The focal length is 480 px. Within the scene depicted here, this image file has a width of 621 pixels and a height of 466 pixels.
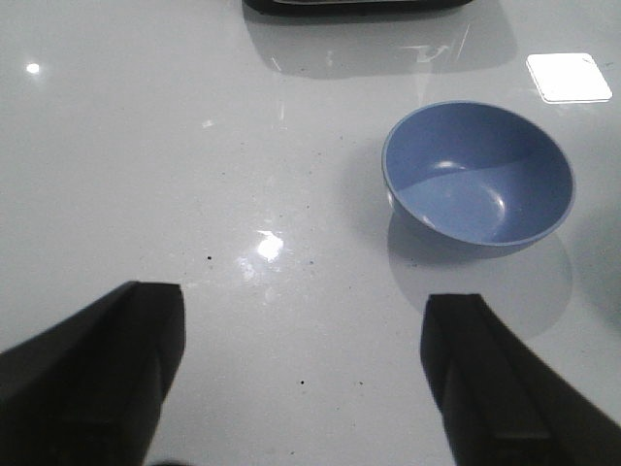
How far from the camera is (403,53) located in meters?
0.497

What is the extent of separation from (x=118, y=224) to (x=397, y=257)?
219 mm

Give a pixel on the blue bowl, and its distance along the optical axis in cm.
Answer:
(475, 175), 40.0 cm

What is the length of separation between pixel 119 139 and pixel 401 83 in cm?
27.0

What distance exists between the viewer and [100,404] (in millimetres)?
78

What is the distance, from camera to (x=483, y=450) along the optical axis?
7.6 cm

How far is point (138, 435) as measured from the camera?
8.4 cm

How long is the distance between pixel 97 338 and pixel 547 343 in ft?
1.030

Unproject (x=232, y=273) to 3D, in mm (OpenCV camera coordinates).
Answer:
(-58, 44, 355)

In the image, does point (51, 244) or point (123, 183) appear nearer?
point (51, 244)

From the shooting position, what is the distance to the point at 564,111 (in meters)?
0.450

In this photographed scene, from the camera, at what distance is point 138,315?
101 millimetres

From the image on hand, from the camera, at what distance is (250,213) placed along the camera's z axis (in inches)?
15.17

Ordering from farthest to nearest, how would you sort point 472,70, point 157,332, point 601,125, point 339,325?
point 472,70 → point 601,125 → point 339,325 → point 157,332

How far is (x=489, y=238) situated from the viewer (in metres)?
0.368

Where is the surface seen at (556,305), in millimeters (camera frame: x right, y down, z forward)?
(173, 65, 341)

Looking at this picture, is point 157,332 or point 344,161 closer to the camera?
point 157,332

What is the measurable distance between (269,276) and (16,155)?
254 millimetres
